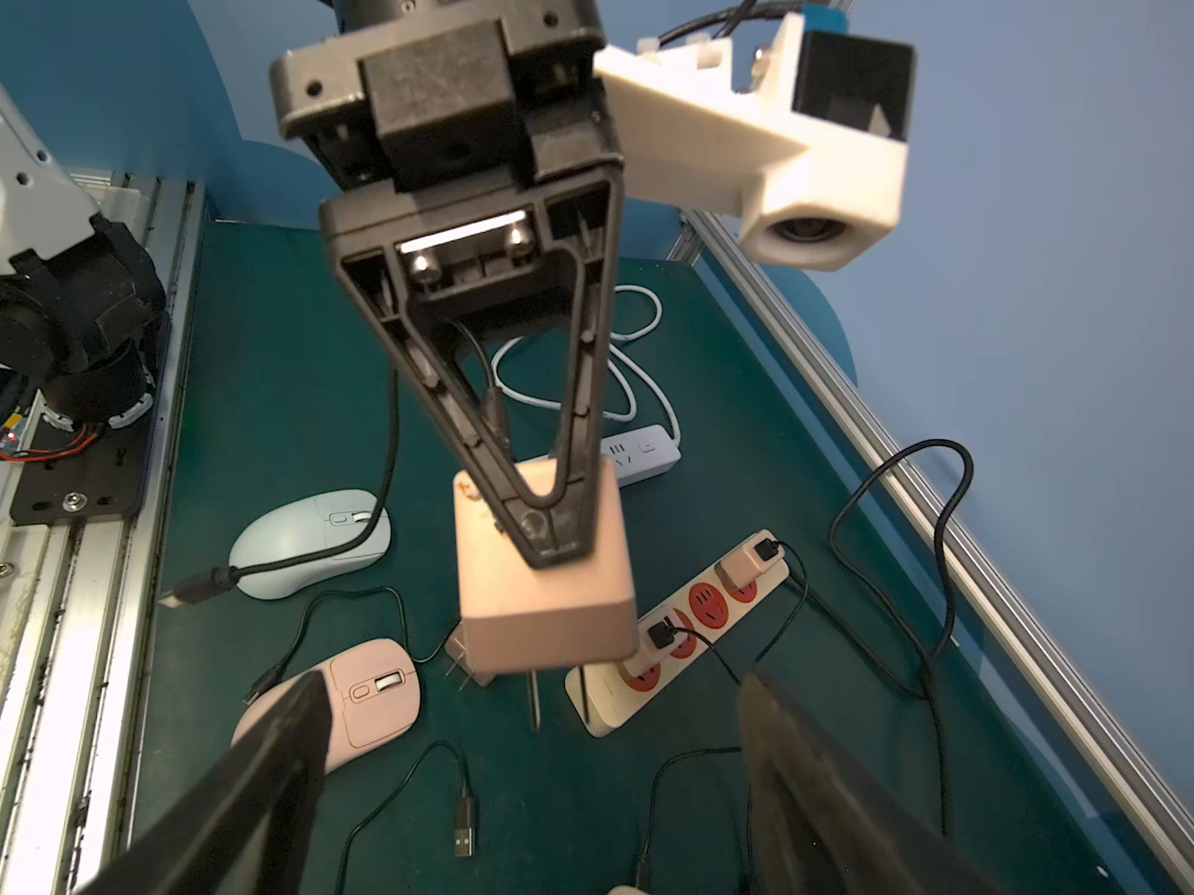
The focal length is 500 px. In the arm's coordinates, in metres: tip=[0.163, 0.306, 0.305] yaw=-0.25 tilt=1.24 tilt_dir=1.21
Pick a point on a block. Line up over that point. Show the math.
Block: at (544, 605)
Spot straight below the gripper: (372, 865)
Error right in the image ≈ 0.005 m
Error up in the image ≈ 0.021 m
Image right, in the arm's axes = (cos(yaw), sin(yaw)) = (cos(-0.25), sin(-0.25)) = (0.969, -0.247)
Image up, in the arm's axes = (-sin(yaw), cos(yaw)) = (0.247, 0.969)
Move = error right × image right + error up × image up = 0.005 × (0.969, -0.247) + 0.021 × (0.247, 0.969) = (0.010, 0.019) m
Goal = tip + move = (0.163, 0.306) + (0.010, 0.019) = (0.173, 0.325) m
Length of the move = √(0.010² + 0.019²) = 0.021 m
Lined up before the move (within 0.02 m)? 0.021 ≥ 0.02, so no
